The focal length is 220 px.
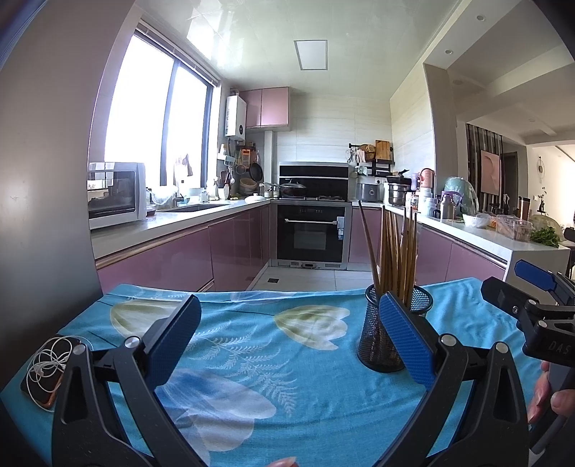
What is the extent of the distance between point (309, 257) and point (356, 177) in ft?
3.942

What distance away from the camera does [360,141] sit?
265.4 cm

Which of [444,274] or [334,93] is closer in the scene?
[444,274]

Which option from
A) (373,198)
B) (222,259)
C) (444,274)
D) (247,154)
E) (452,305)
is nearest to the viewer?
(452,305)

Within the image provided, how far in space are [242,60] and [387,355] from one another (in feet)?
8.178

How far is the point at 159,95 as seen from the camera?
1.300 meters

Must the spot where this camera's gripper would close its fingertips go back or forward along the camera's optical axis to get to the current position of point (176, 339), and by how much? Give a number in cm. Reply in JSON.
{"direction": "back", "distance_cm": 5.2}

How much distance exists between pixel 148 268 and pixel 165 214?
0.524m

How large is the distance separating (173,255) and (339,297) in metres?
0.690

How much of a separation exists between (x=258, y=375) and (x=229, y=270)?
4.079ft

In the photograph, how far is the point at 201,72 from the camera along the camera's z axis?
1.673 meters

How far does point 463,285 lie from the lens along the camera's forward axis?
1.397ft

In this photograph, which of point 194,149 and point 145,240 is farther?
point 194,149

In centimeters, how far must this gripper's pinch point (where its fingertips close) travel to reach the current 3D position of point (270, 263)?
246.5

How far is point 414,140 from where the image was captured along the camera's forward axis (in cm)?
187.4

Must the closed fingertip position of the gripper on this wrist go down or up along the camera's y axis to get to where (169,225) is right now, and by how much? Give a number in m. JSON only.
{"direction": "up", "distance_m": 0.062}

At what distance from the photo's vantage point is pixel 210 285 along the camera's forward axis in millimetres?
1141

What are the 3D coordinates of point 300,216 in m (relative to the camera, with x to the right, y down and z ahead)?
(0.116, -0.167, 2.413)

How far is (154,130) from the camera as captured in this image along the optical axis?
4.476 ft

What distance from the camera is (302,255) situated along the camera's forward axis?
98.68 inches

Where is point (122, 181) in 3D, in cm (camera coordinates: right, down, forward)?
(-64.1, -19.2, 65.2)

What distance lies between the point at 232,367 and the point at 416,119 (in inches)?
94.27

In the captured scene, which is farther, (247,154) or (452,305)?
(247,154)

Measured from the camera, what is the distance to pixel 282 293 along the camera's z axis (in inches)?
16.52

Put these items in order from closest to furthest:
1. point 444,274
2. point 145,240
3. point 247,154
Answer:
point 145,240, point 444,274, point 247,154

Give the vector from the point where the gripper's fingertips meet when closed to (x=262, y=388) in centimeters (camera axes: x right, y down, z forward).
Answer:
(-3.1, 14.3, 7.3)

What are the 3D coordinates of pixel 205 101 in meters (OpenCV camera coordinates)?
(-0.953, -1.467, 2.050)
